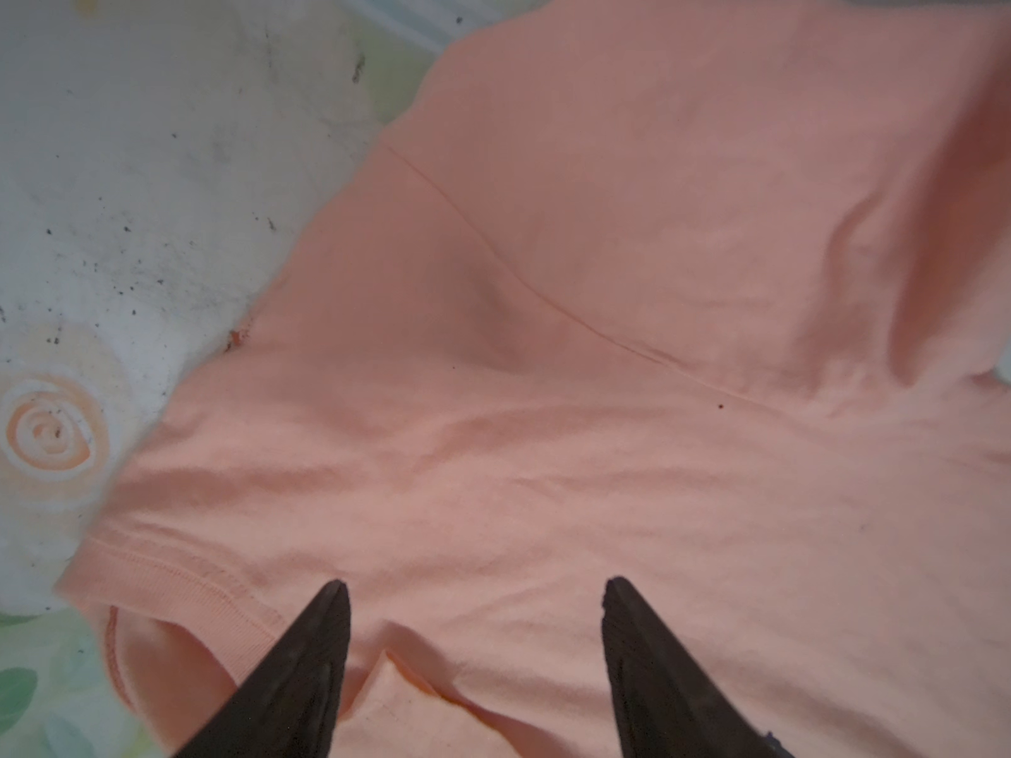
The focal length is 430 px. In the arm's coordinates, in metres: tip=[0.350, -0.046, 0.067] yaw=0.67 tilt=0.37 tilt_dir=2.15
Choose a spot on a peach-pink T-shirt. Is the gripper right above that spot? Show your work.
Peach-pink T-shirt: pixel (630, 330)
Going straight down, the gripper lands at: (468, 506)
Gap right in the image ~ 0.055 m
Gap up in the image ~ 0.056 m
Image right, in the arm's axes = (cos(yaw), sin(yaw)) = (cos(0.67), sin(0.67)) = (0.784, 0.621)
Image up, in the arm's axes = (-sin(yaw), cos(yaw)) = (-0.621, 0.784)
Move = gap right * image right + gap up * image up = 0.055 * (0.784, 0.621) + 0.056 * (-0.621, 0.784) = (0.008, 0.078) m
Target = tip + move = (0.350, -0.046) + (0.008, 0.078) = (0.358, 0.032) m
Length of the move = sqrt(0.008**2 + 0.078**2) = 0.078 m
Lined up (within 0.02 m)? 0.078 >= 0.02, so no
